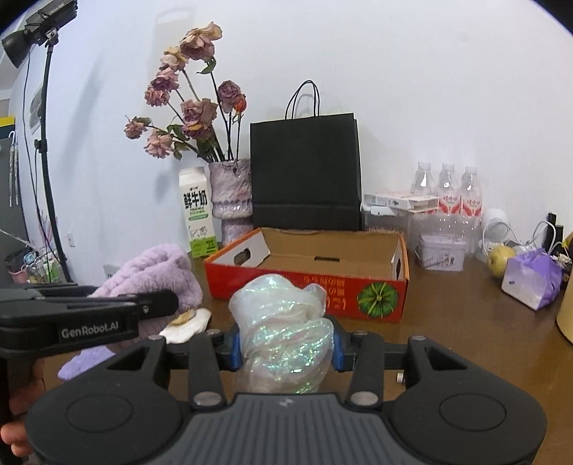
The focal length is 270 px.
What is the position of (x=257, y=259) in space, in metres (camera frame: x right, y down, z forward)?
(-0.066, 0.004, 0.593)

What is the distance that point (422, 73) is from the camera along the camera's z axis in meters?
0.468

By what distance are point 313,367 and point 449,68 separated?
0.721 m

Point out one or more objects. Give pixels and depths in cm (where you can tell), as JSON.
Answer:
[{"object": "purple pouch", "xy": [533, 283]}, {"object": "red cardboard box", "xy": [340, 291], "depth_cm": 36.5}]

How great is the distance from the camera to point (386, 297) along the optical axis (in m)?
0.344

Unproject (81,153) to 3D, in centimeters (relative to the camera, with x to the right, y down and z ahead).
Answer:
(-102.4, -52.1, 94.8)

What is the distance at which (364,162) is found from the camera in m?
0.611

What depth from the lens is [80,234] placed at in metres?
1.158

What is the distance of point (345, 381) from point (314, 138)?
1.549ft

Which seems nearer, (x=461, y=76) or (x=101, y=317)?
(x=101, y=317)

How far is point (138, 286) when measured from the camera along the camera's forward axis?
16.3 cm

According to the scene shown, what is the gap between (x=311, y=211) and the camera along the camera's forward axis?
585 mm

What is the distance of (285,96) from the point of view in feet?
1.995

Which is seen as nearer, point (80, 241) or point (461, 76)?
point (461, 76)

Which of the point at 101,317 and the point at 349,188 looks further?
the point at 349,188

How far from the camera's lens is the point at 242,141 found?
27.23 inches

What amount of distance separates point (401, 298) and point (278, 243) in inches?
13.86

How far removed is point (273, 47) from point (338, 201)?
0.481 m
